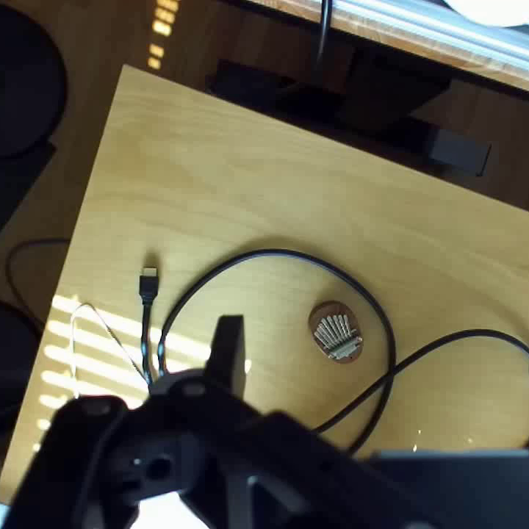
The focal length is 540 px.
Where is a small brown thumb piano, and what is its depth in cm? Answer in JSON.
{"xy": [336, 332], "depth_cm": 56.7}
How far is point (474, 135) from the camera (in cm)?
132.2
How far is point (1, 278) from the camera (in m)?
1.37
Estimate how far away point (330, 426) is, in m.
0.60
